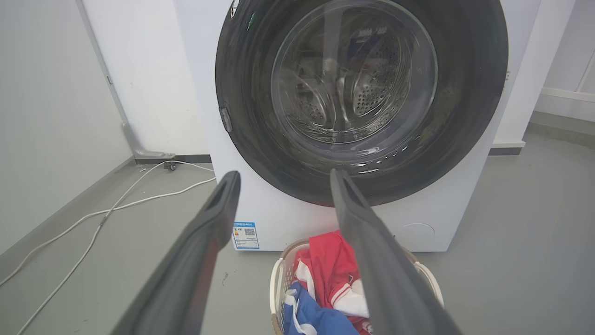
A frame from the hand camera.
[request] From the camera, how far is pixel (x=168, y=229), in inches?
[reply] Seen from the camera, pixel (x=168, y=229) lies at a depth of 32.0 inches.
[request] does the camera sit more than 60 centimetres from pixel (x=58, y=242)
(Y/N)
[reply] Y
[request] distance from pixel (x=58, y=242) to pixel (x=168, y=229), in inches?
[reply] From pixel (x=58, y=242) to pixel (x=168, y=229) it is 15.8 inches.
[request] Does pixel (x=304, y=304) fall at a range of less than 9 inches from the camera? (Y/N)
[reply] N
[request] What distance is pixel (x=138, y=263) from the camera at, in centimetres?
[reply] The depth of pixel (x=138, y=263) is 69.2 centimetres.
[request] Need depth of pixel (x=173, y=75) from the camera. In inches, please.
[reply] From the lens, pixel (x=173, y=75) is about 39.0 inches away.
